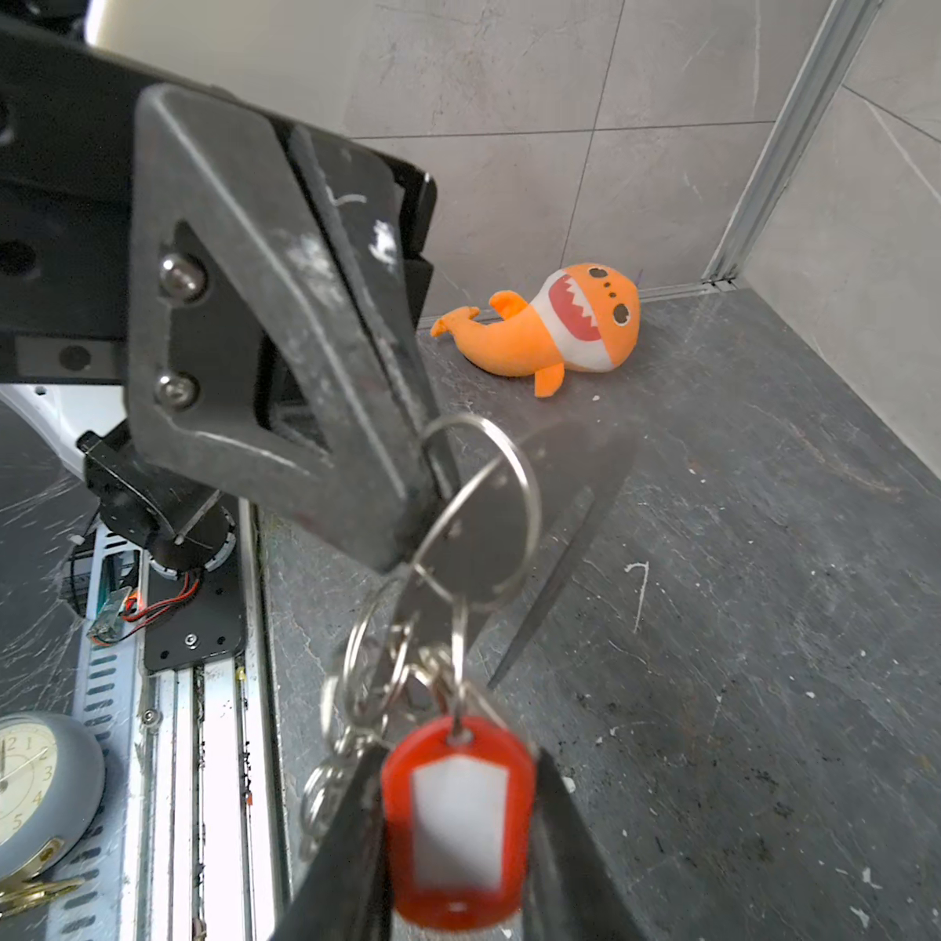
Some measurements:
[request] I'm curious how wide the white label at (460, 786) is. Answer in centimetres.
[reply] 1.3
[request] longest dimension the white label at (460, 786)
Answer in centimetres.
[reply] 1.8
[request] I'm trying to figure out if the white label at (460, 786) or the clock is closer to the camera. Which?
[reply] white label
